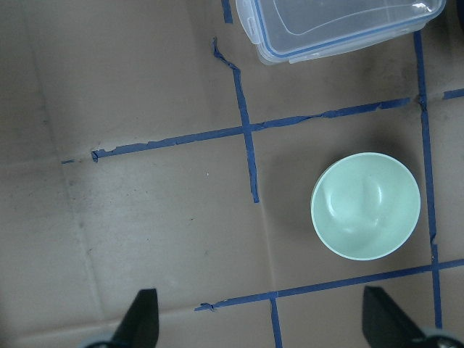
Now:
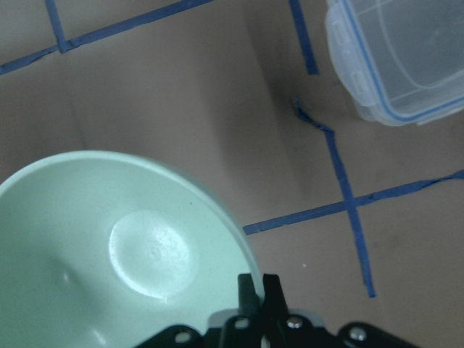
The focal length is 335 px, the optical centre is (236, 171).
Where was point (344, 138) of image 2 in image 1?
[246, 76]
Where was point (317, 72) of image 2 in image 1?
[231, 22]
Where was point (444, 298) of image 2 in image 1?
[308, 207]
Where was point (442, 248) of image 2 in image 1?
[310, 169]
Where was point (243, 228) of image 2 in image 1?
[164, 140]
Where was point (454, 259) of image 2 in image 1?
[317, 178]
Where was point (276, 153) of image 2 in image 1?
[194, 82]
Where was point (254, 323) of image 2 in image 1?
on the gripper
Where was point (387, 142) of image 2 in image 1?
[278, 84]
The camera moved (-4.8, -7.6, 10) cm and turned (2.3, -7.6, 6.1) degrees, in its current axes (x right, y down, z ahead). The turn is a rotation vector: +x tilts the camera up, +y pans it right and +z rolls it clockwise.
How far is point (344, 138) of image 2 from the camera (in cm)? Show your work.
Match in image 1: (246, 76)
Lens distortion: small
With the camera's turn undone = (246, 76) rotated by (-2.3, 7.6, -6.1) degrees = (281, 87)
Disparity in x = 281 - 344 = -63 px
Pixels from centre = 281 - 236 = 45 px
Depth = (focal length × move right - pixels from centre × move ahead) / disparity = (335 × (-4.8) - 45 × 10) / (-63) = (-1608 - 450) / (-63) = -2058 / (-63) = 32.7 cm
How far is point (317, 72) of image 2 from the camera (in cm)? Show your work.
Match in image 1: (231, 22)
Lens distortion: small
With the camera's turn undone = (231, 22) rotated by (-2.3, 7.6, -6.1) degrees = (260, 36)
Disparity in x = 260 - 317 = -57 px
Pixels from centre = 260 - 236 = 24 px
Depth = (focal length × move right - pixels from centre × move ahead) / disparity = (335 × (-4.8) - 24 × 10) / (-57) = (-1608 - 240) / (-57) = -1848 / (-57) = 32.4 cm
